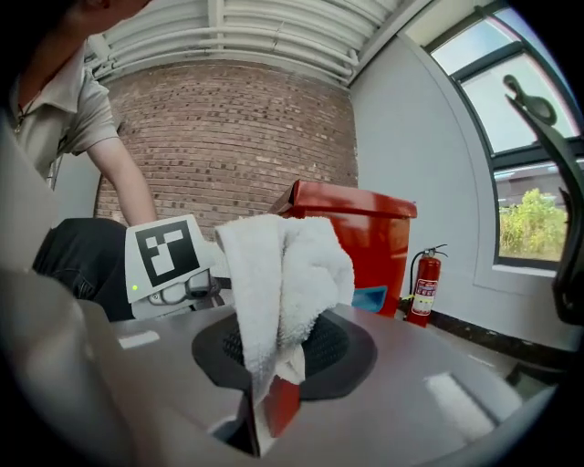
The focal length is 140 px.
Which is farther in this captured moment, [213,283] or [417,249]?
[417,249]

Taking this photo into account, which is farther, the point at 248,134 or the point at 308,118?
the point at 308,118

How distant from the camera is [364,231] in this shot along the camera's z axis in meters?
0.149

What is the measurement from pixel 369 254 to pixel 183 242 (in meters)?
0.204

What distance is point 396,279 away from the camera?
166 mm

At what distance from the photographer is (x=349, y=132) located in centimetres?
134.7

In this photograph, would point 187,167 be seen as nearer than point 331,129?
Yes

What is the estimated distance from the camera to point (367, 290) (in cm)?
14.9

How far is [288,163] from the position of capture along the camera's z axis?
116.4cm

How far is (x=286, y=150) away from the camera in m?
1.156

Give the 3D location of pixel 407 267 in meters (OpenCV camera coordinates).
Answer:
(0.830, 0.266, 0.777)

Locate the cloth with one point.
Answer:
[279,283]

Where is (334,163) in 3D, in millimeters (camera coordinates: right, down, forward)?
(462, -673, 1290)

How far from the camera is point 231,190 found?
1.044 meters

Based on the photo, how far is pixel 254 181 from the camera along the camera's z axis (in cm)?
109.1

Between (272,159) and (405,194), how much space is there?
3.653ft

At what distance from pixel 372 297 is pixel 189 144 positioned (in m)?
1.489

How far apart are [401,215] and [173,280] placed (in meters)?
0.273
